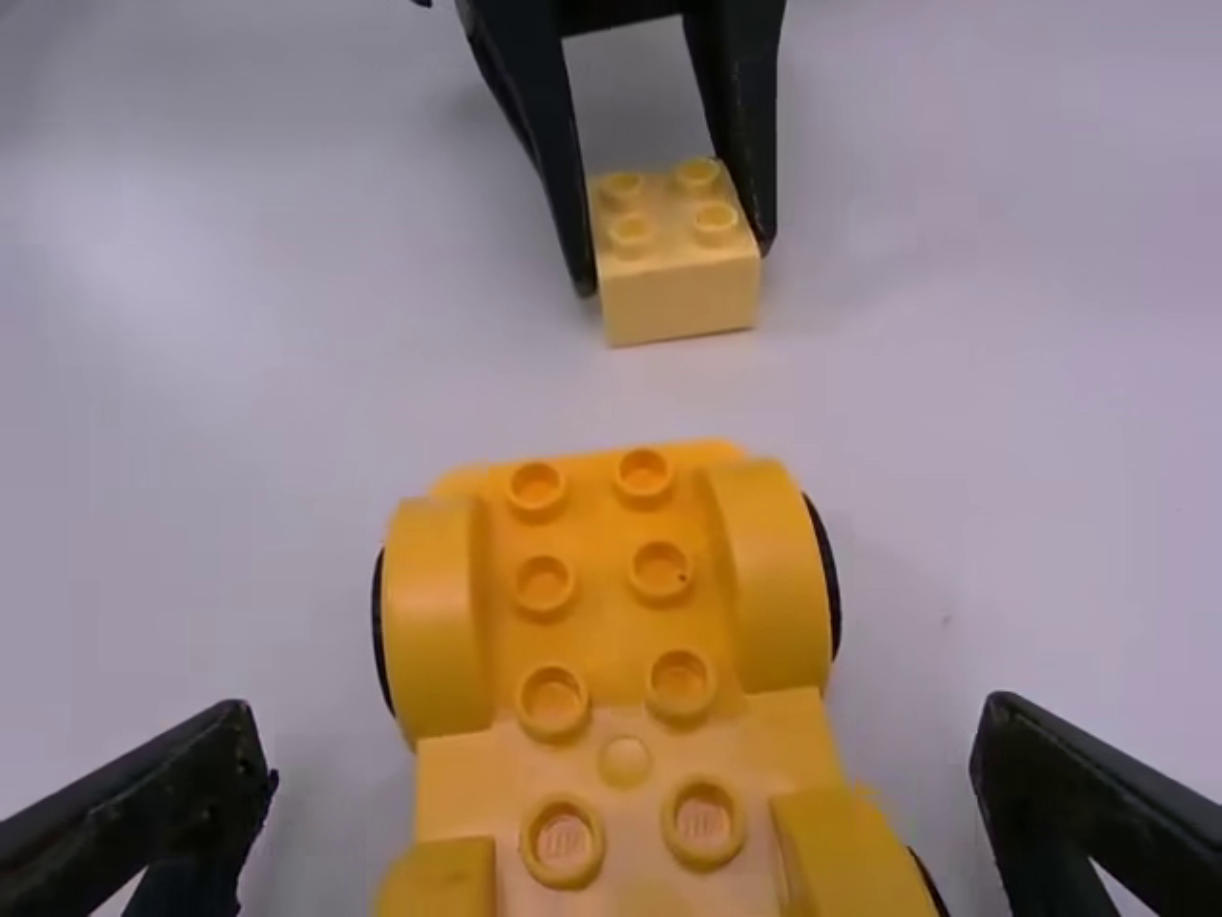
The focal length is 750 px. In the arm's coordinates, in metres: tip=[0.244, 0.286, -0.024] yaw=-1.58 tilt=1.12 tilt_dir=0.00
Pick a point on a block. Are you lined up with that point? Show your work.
Block: at (678, 295)
Spot straight below the gripper: (618, 741)
Error right in the image ≈ 0.013 m
Error up in the image ≈ 0.087 m
Image right, in the arm's axes = (cos(yaw), sin(yaw)) = (cos(-1.58), sin(-1.58)) = (-0.009, -1.000)
Image up, in the arm's axes = (-sin(yaw), cos(yaw)) = (1.000, -0.009)
Move = error right · image right + error up · image up = 0.013 · (-0.009, -1.000) + 0.087 · (1.000, -0.009) = (0.087, -0.014) m
New position = tip + move = (0.244, 0.286) + (0.087, -0.014) = (0.331, 0.272) m
Distance to move = √(0.087² + (-0.014)²) = 0.088 m
Lined up (within 0.02 m)? 0.088 ≥ 0.02, so no
